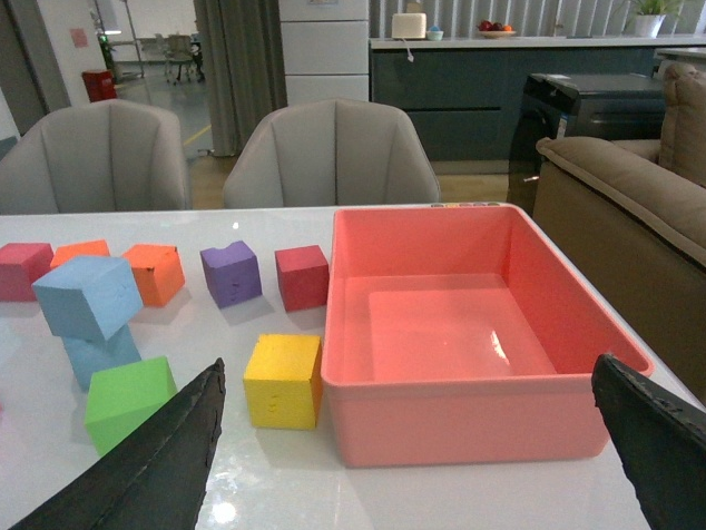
### depth of the spot at pixel (64, 398)
Reply in plain English.
The spot at pixel (64, 398) lies at roughly 44.7 centimeters from the camera.

### Find the distance between the spot at pixel (408, 138) and the camera. Reply in plain English.
The camera sees the spot at pixel (408, 138) at a depth of 101.5 centimeters.

### From where this photo was taken, how far away is the spot at pixel (212, 226)? Reply in plain English.
From where the picture was taken, the spot at pixel (212, 226) is about 82.1 centimeters away.

